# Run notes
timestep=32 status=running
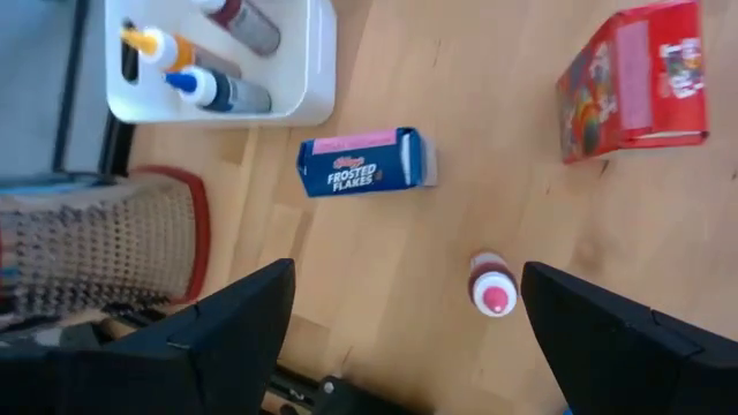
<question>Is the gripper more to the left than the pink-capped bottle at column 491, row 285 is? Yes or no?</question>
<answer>yes</answer>
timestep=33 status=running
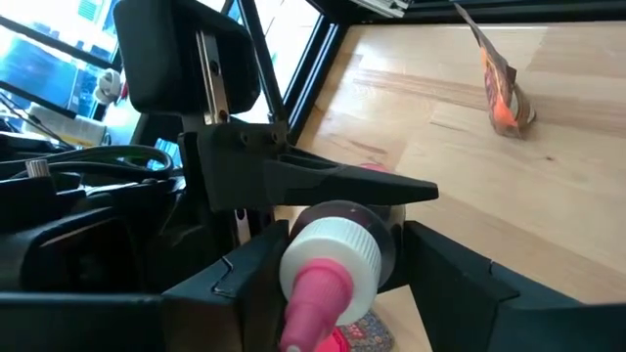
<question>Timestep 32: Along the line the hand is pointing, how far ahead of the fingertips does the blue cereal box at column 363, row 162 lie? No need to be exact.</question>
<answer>The axial distance from the jaws to the blue cereal box at column 363, row 162 is 5 inches.</answer>
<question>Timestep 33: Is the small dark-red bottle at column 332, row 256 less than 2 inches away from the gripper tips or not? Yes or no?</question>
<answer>yes</answer>
